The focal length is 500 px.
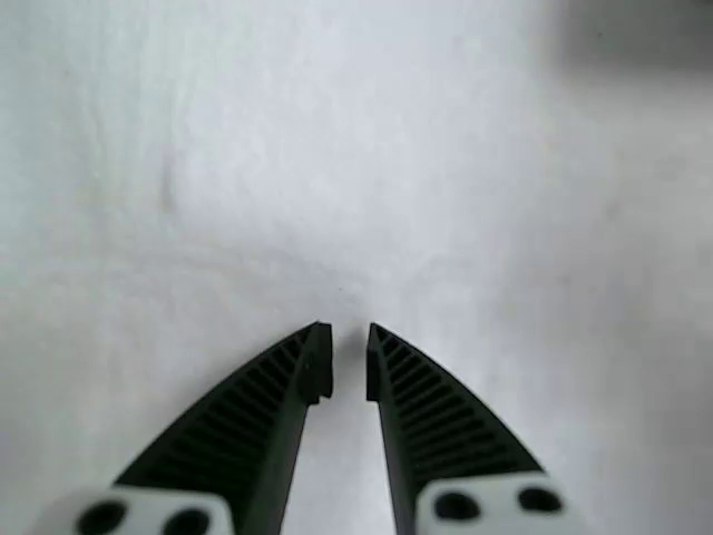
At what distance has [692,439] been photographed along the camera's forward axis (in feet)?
0.56

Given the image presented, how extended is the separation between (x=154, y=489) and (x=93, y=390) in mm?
102

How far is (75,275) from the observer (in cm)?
16.0

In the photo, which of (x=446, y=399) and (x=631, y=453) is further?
(x=631, y=453)

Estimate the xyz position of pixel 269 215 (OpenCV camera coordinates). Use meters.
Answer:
(-0.028, -0.016, 0.161)

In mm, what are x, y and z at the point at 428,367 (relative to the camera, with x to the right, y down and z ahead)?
(16, 23, 115)

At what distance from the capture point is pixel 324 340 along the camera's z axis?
0.14 metres

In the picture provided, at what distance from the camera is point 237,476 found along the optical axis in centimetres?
8.2

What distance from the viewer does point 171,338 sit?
0.530ft

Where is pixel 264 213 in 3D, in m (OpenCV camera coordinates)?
(-0.030, -0.017, 0.160)

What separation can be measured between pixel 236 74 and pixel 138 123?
34 mm

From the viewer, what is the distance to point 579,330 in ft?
0.56

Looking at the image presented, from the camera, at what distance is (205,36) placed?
6.14 inches

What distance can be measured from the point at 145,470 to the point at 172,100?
0.376ft

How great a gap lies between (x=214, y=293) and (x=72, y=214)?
5.1 cm

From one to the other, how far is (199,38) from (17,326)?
4.07 inches

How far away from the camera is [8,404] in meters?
0.16

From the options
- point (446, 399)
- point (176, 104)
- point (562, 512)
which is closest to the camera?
point (562, 512)

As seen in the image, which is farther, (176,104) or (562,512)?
(176,104)

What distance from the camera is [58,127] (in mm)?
157

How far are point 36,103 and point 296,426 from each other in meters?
0.13

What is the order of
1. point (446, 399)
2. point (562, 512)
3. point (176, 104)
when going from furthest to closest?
point (176, 104), point (446, 399), point (562, 512)

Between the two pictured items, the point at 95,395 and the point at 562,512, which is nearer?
the point at 562,512
